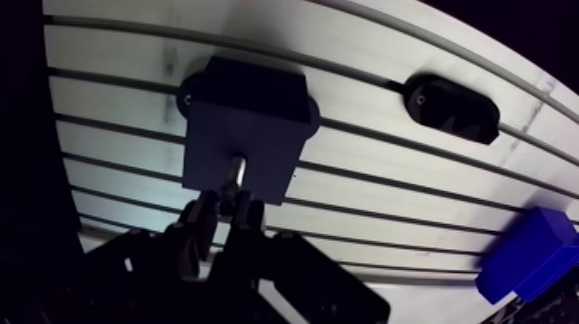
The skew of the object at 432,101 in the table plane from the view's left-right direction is 3 deg.
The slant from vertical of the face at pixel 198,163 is 89 deg.
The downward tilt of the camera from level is 50 deg.
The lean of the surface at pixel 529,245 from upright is 0 deg.
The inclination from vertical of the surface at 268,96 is 1 deg.
